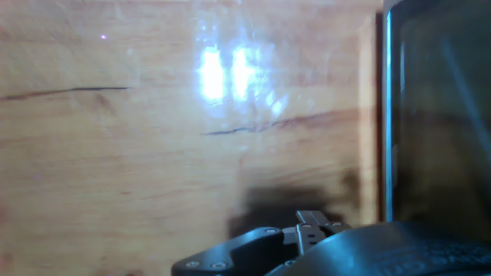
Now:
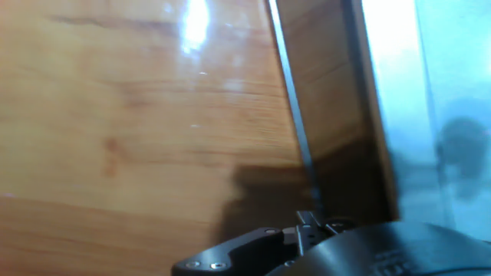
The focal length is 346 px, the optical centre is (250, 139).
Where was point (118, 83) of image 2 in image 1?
[273, 182]
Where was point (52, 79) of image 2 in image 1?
[212, 189]
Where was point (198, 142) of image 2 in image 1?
[357, 226]
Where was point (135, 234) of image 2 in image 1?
out of view
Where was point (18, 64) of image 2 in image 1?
[179, 181]
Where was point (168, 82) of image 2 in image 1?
[319, 171]
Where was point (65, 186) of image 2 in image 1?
out of view
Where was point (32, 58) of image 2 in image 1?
[192, 173]
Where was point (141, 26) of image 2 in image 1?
[287, 124]
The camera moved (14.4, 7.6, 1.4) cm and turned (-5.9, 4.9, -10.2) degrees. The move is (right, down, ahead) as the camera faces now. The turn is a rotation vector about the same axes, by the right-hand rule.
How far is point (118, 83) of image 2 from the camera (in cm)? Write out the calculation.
Same point in image 1: (273, 182)
Lens distortion: small
With the camera's turn undone = (273, 182) rotated by (5.9, -4.9, 10.2) degrees = (239, 147)
Disparity in x = 239 − 118 = 121 px
Pixels from centre = 239 − 250 = -11 px
Depth = (focal length × move right − pixels from centre × move ahead) / disparity = (346 × 14.4 − (-11) × 1.4) / 121 = (4982.4 − (-15.4)) / 121 = 4997.8 / 121 = 41.3 cm
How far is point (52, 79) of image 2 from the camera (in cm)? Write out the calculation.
Same point in image 1: (212, 189)
Lens distortion: small
With the camera's turn undone = (212, 189) rotated by (5.9, -4.9, 10.2) degrees = (177, 143)
Disparity in x = 177 − 52 = 125 px
Pixels from centre = 177 − 250 = -73 px
Depth = (focal length × move right − pixels from centre × move ahead) / disparity = (346 × 14.4 − (-73) × 1.4) / 125 = (4982.4 − (-102.2)) / 125 = 5084.6 / 125 = 40.7 cm
